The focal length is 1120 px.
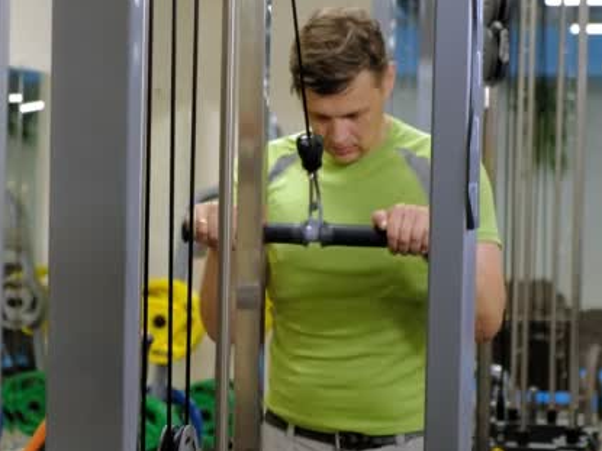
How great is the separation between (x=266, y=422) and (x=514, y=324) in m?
1.73

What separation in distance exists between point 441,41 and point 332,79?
2.28ft

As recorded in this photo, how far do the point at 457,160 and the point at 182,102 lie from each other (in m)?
0.40

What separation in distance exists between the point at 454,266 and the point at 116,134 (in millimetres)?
333

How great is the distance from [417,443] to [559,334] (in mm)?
1885

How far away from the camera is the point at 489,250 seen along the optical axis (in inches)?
62.6

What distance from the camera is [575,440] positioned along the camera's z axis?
3.02 m

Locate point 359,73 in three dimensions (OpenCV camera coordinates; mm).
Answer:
(90, -236, 1729)

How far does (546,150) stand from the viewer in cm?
343

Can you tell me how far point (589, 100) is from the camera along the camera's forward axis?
3536mm

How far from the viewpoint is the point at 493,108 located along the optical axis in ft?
8.08

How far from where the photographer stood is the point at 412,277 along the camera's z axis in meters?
1.66

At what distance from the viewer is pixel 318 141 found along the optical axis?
1.62 metres

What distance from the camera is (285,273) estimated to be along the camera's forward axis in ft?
5.53

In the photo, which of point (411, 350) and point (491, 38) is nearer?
point (411, 350)

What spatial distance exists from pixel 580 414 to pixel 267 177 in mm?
2137

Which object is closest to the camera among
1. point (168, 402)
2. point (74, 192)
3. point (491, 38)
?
point (74, 192)

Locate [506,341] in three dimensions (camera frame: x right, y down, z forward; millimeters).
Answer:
(629, 355, 3416)

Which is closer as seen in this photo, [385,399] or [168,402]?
[168,402]

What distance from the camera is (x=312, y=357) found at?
67.7 inches

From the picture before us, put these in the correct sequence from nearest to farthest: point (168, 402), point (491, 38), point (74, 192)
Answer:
point (74, 192) < point (168, 402) < point (491, 38)

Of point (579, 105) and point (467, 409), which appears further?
point (579, 105)

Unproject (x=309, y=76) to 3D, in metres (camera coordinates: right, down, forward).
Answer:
(0.01, -0.23, 1.73)
